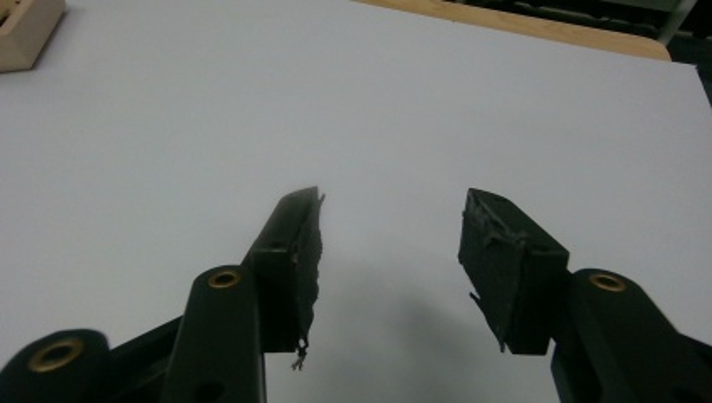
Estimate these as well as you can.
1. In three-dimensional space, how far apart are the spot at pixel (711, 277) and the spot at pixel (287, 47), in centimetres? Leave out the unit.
31.6
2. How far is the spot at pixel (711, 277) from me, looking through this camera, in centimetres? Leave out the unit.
17.5
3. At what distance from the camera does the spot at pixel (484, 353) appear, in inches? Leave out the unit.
5.9
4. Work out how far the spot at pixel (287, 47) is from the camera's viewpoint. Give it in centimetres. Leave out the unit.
31.1
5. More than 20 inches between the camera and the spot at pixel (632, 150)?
nope
